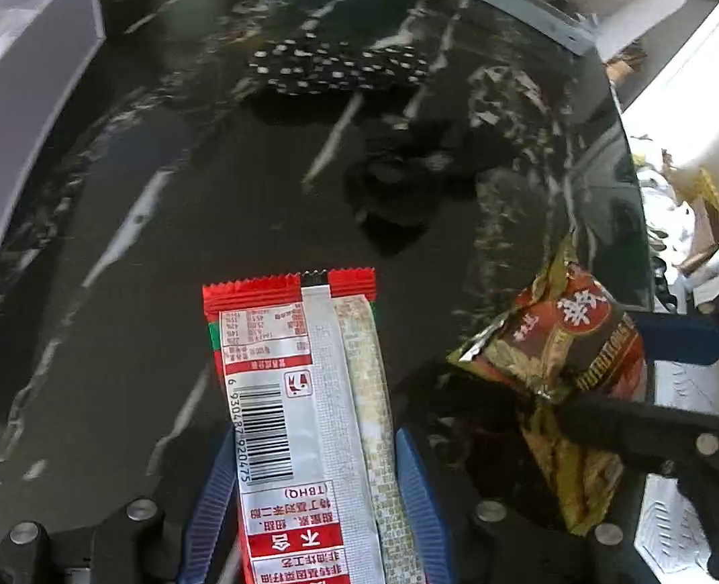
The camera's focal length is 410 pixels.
Where along the depth axis is the black marble table @ [162, 287], counting from the camera? Report lengths in centimetres.
13.7 cm.
Where along the depth axis is the brown cereal packet @ [570, 342], counting from the camera? Report lengths in centimetres.
11.5 cm.
Where along the depth axis is pixel [139, 538], counting from the camera? Report lengths in centimetres.
5.9 cm.
Where along the depth axis is pixel [372, 231], counting from the camera? Report lengths in centimetres.
17.0 cm.
Where along the depth axis is pixel [339, 126], counting from the camera? Report lengths in centimetres.
19.1 cm.
Where along the depth axis is pixel [225, 122], counting from the camera? Report lengths in centimetres.
17.5 cm.
